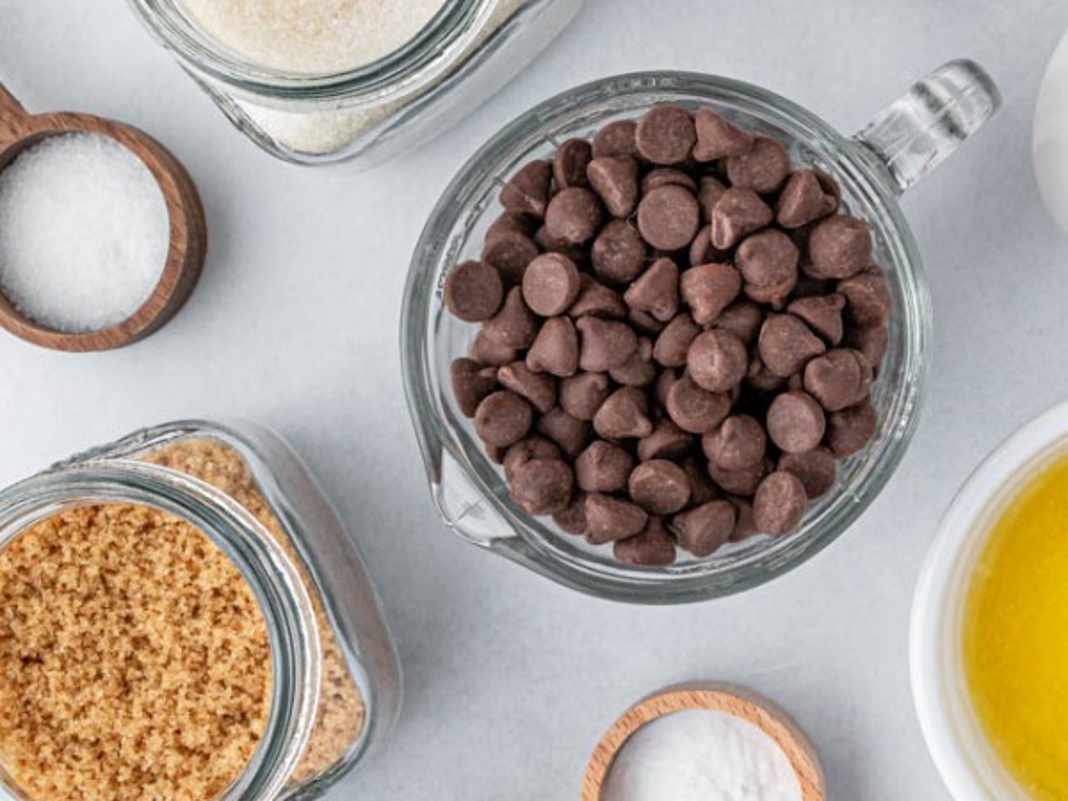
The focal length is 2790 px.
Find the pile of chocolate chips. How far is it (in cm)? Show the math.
Pixel: (671, 333)
Opposite edges: (629, 559), (714, 111)
Apparent size = sqrt((714 - 629)^2 + (559 - 111)^2) = 456 px
Real size: about 8.8 cm
Distance = focal length * real size / apparent size = 2790 * 8.8 / 456 = 53.8 cm
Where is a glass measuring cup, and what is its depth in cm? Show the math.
Pixel: (809, 141)
Opposite edges: (436, 501), (992, 86)
Apparent size = sqrt((992 - 436)^2 + (501 - 86)^2) = 694 px
Real size: about 13.8 cm
Distance = focal length * real size / apparent size = 2790 * 13.8 / 694 = 55.5 cm
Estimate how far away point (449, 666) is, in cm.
62.0
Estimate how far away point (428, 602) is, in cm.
62.1
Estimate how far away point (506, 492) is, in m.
0.55
